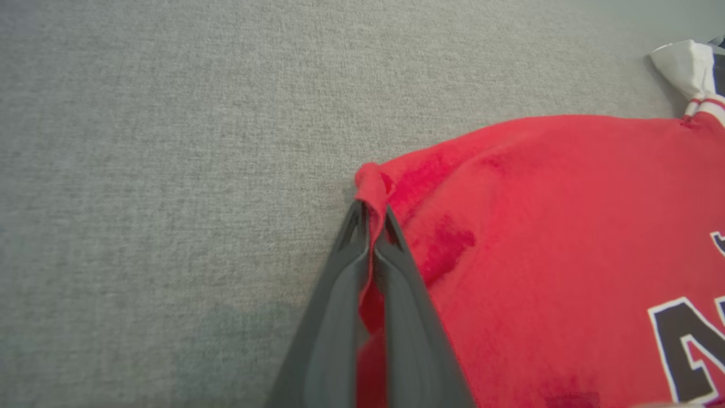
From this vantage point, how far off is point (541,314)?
about 0.11 m
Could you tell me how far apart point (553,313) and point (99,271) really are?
about 0.16 m
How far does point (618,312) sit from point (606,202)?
about 0.05 m
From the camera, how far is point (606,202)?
about 0.13 m
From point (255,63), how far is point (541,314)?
about 0.16 m
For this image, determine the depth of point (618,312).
about 0.11 m
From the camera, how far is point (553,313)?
about 0.11 m
